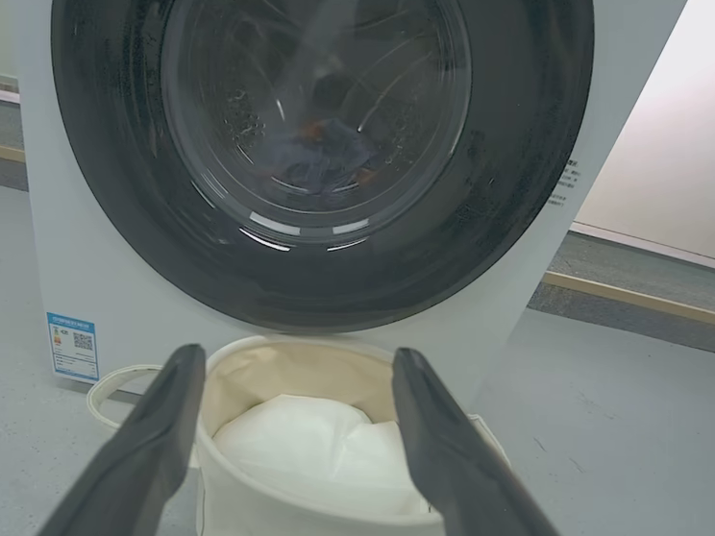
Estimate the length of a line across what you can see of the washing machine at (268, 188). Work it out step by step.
Real size ≈ 60.2 cm
Opposite edges: (30, 188), (588, 188)
Size in pixels = 588 − 30 = 558 px
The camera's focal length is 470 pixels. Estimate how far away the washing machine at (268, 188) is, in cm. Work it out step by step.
Depth = focal length × real size / size in pixels = 470 × 60.2 / 558 = 50.7 cm
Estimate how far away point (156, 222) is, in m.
0.496
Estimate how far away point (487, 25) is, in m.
0.390
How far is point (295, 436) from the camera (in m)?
0.559
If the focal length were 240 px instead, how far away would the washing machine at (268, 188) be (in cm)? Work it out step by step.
Depth = focal length × real size / size in pixels = 240 × 60.2 / 558 = 25.9 cm
